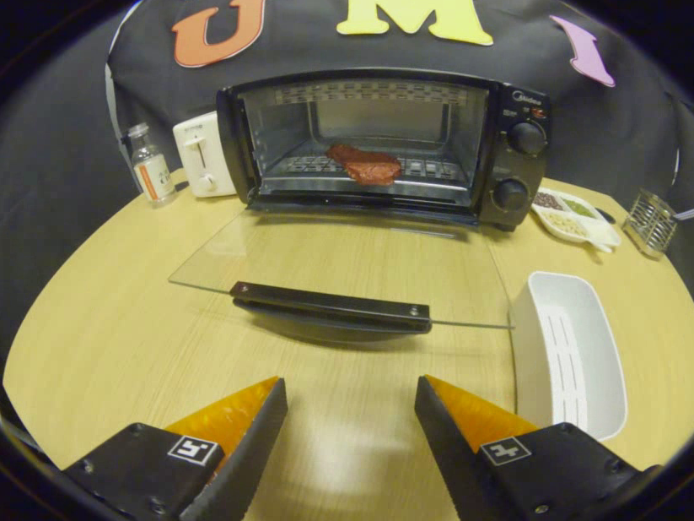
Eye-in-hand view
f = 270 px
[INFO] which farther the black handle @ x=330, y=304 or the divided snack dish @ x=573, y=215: The divided snack dish.
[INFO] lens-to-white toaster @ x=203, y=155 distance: 35.2 cm.
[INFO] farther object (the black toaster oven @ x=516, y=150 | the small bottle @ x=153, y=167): The small bottle.
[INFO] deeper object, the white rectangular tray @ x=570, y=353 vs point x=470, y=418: The white rectangular tray @ x=570, y=353.
